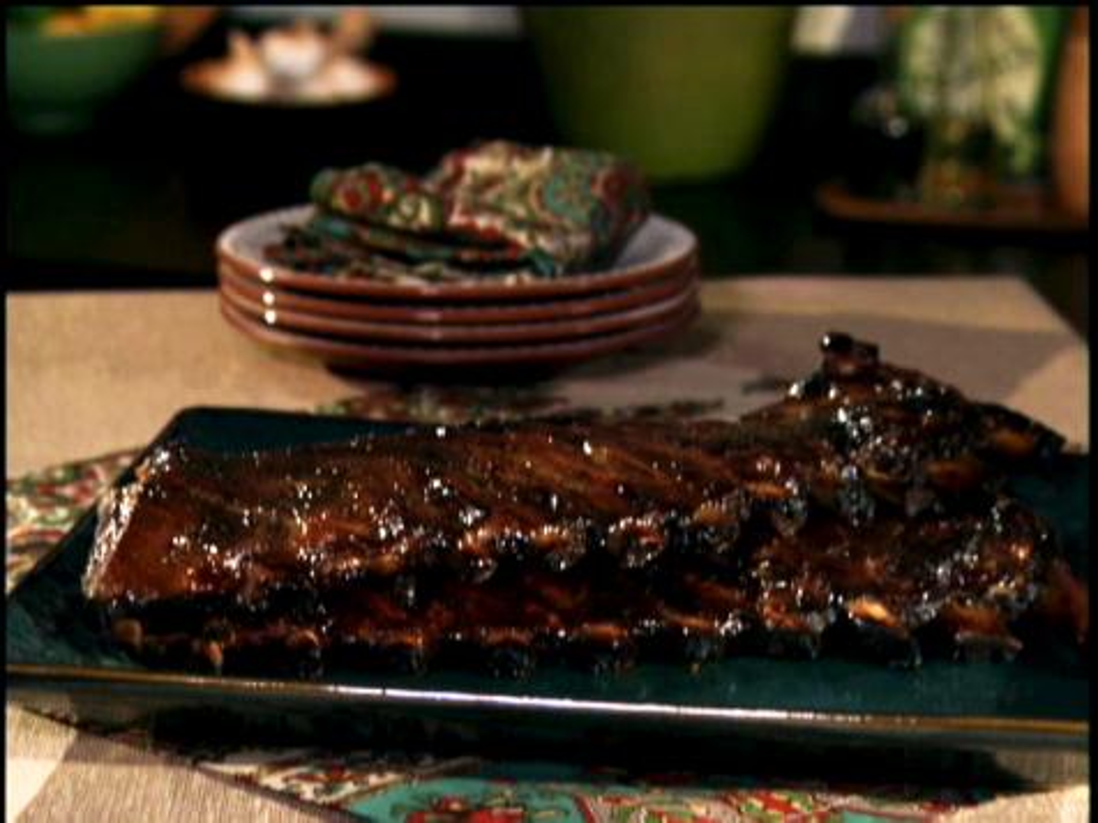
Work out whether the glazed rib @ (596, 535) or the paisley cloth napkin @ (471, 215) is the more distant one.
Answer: paisley cloth napkin
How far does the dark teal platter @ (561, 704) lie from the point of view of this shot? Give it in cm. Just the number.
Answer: 111.9
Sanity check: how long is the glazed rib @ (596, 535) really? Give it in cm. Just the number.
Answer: 35.3
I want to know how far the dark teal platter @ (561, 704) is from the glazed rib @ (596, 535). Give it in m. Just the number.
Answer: 0.064
